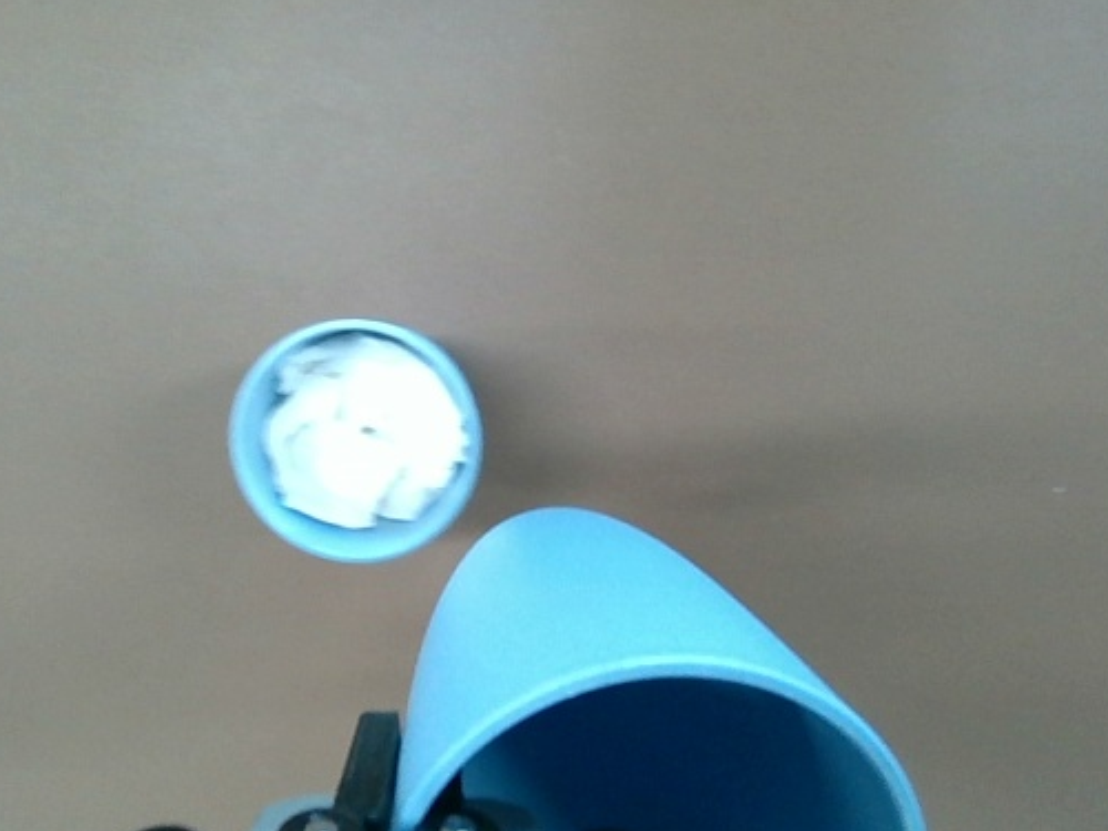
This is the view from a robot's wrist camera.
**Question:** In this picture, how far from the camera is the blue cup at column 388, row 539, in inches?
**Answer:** Approximately 12.3 in.

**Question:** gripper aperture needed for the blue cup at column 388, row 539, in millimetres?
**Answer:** Approximately 89 mm.

